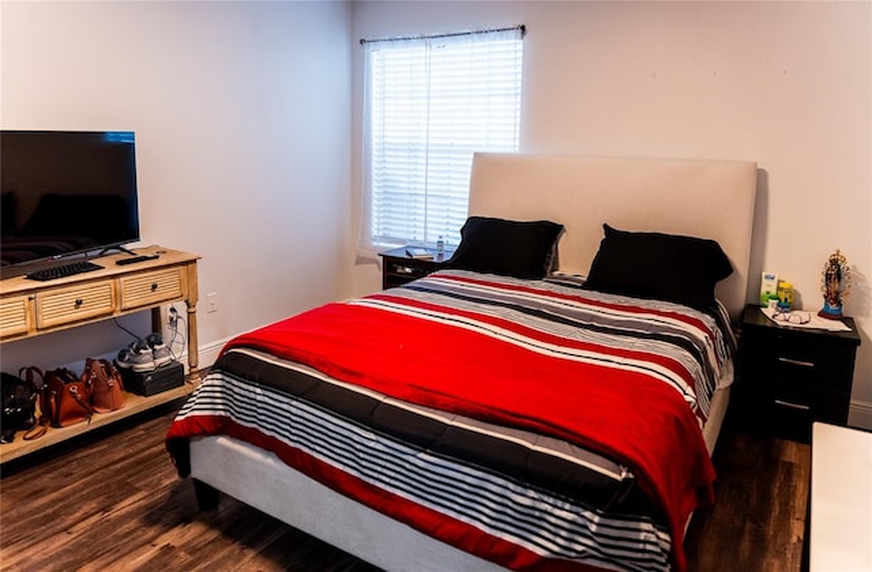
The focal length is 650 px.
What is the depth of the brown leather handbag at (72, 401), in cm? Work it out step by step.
Edge pixels: (56, 368), (73, 424)
Real size parallel to the image plane ≈ 25.8 cm
Apparent size = √((73 − 56)² + (424 − 368)²) = 59 px
Distance from the camera = focal length × real size / apparent size = 650 × 25.8 / 59 = 284.2 cm
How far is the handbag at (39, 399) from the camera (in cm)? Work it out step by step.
Edge pixels: (32, 365), (36, 439)
Real size parallel to the image plane ≈ 32.2 cm
Apparent size = √((36 − 32)² + (439 − 365)²) = 74 px
Distance from the camera = focal length × real size / apparent size = 650 × 32.2 / 74 = 282.8 cm
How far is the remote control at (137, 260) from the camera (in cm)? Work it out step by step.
Edge pixels: (115, 263), (159, 255)
Real size parallel to the image plane ≈ 20.9 cm
Apparent size = √((159 − 115)² + (263 − 255)²) = 45 px
Distance from the camera = focal length × real size / apparent size = 650 × 20.9 / 45 = 301.9 cm
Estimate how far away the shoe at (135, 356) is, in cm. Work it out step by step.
Edge pixels: (115, 360), (155, 360)
Real size parallel to the image plane ≈ 19.9 cm
Apparent size = 155 − 115 = 40 px
Distance from the camera = focal length × real size / apparent size = 650 × 19.9 / 40 = 323.4 cm
